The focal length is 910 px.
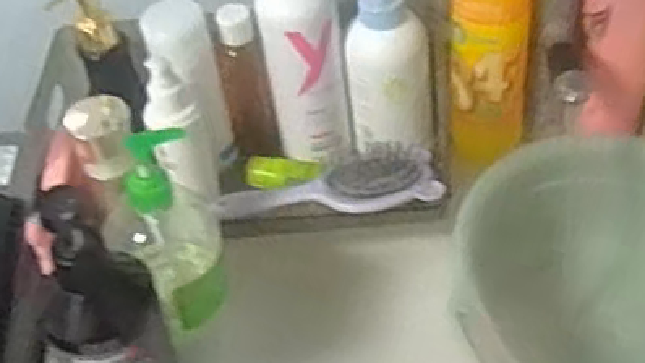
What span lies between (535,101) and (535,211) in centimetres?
9.7

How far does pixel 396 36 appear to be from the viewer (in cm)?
70.0

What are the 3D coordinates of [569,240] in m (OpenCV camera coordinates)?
(0.210, 0.050, 0.766)

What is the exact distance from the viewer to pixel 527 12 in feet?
2.24

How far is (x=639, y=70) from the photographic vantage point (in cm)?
72.1

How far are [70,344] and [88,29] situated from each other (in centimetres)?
25.0

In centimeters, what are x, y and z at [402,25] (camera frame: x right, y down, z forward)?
(6.1, -11.9, 69.6)

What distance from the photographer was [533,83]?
2.409 feet

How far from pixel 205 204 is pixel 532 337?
0.962 feet

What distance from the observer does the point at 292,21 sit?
687 mm

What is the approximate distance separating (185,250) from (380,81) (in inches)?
7.95

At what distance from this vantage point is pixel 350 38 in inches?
28.11

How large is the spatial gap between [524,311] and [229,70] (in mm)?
316

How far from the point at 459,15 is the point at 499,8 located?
0.03m

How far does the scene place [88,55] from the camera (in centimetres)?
71.4

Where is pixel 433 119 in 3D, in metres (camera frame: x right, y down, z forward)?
(0.091, -0.051, 0.747)

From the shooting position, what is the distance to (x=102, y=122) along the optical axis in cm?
71.5

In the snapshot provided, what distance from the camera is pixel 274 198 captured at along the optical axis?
0.72 m
